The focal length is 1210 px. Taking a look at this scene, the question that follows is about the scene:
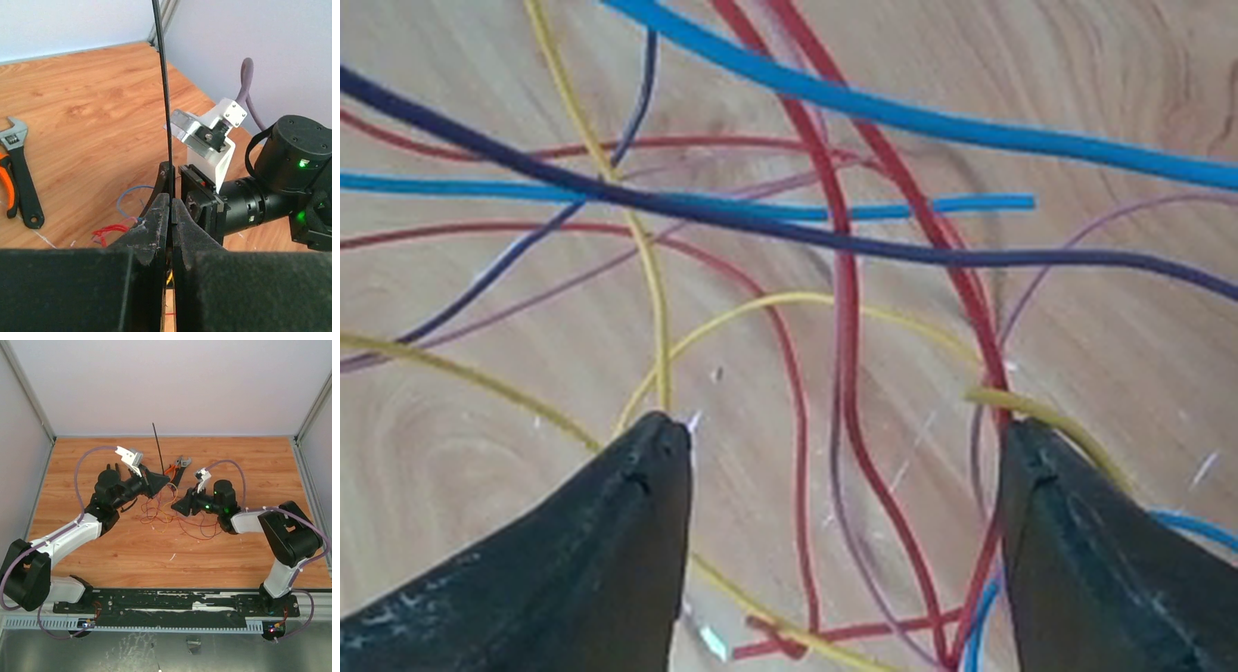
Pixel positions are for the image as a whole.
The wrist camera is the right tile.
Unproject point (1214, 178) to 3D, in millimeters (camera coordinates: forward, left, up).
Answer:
(223, -81, 30)

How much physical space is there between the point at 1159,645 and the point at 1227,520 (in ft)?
0.440

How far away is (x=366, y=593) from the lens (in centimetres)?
31.7

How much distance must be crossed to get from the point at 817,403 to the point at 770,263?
0.039 metres

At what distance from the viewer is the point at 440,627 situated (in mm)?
85

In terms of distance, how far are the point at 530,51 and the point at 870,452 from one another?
0.181 meters

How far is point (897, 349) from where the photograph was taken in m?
0.252

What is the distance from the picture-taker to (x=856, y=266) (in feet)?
0.867

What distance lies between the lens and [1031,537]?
0.407 feet

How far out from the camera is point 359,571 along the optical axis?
12.64 inches

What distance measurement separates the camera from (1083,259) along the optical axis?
0.768 feet

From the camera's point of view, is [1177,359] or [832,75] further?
[832,75]

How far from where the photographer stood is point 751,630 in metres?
0.249

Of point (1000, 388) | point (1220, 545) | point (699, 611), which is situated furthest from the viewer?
point (699, 611)

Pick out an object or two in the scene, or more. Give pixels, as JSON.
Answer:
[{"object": "wires", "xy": [873, 112]}]

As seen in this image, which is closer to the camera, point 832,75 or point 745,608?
point 745,608

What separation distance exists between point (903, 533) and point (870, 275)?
0.189 ft

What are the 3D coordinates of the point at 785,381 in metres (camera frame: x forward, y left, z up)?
(0.265, 0.000, -0.010)
